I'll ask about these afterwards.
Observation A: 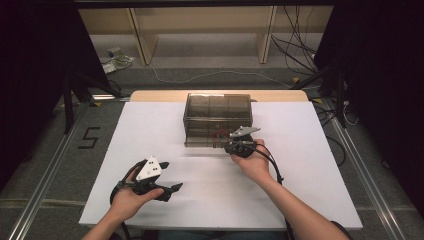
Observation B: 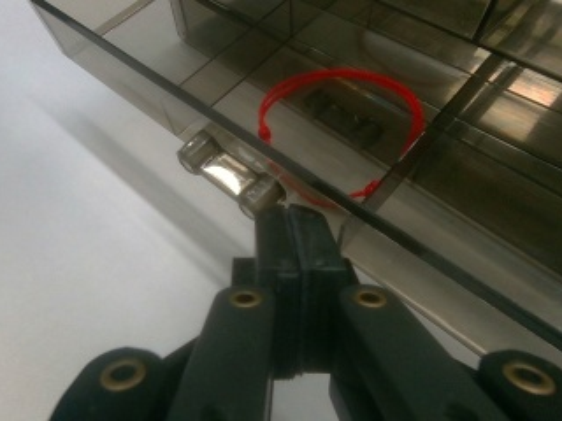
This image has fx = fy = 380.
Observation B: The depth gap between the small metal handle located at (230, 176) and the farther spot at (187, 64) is nine centimetres.
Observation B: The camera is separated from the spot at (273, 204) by eleven centimetres.
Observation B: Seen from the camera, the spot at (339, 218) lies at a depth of nine centimetres.
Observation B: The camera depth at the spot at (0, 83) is twenty centimetres.
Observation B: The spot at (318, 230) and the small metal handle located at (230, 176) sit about four centimetres from each other.
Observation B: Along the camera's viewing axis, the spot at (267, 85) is twenty centimetres out.
